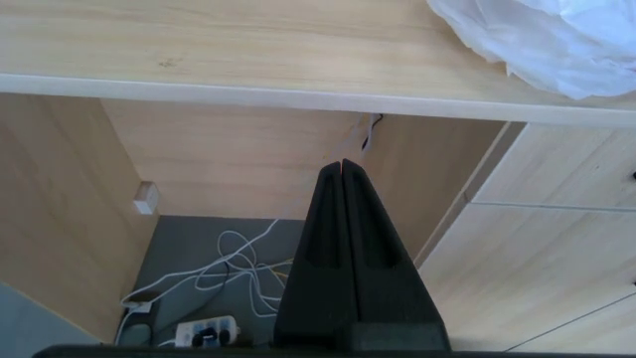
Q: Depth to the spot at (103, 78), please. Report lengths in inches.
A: 11
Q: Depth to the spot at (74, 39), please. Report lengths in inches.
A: 12
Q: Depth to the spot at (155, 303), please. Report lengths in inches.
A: 42
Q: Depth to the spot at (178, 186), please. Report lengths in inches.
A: 44
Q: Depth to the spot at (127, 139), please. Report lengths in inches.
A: 38
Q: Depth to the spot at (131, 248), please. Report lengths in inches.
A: 42
